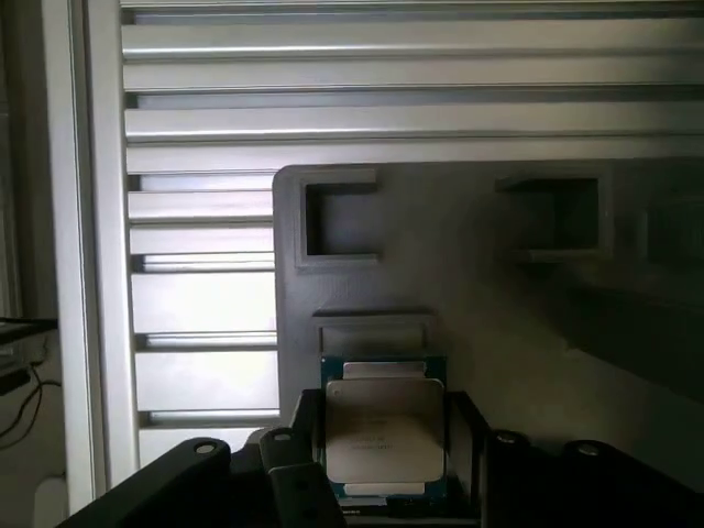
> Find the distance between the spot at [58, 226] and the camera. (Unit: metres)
The camera is 0.206 metres from the spot at [58, 226].
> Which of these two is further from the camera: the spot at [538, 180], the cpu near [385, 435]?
That's the spot at [538, 180].
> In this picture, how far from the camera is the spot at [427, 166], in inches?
8.0 inches or so.
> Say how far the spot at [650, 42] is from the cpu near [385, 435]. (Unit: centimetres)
22.1 centimetres
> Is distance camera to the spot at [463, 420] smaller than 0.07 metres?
No
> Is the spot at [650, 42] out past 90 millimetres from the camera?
Yes
